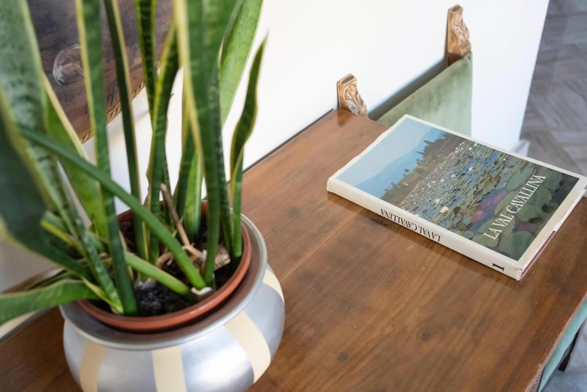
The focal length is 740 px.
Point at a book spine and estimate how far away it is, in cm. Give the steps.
Location: (421, 228)
Edges: (328, 182), (520, 275)
Apparent size = √((520 − 328)² + (275 − 182)²) = 213 px
True size ≈ 27.0 cm
Distance = focal length × true size ÷ apparent size = 740 × 27.0 ÷ 213 = 93.8 cm
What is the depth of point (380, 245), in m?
0.93
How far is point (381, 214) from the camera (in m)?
0.97
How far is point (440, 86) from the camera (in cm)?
139.0
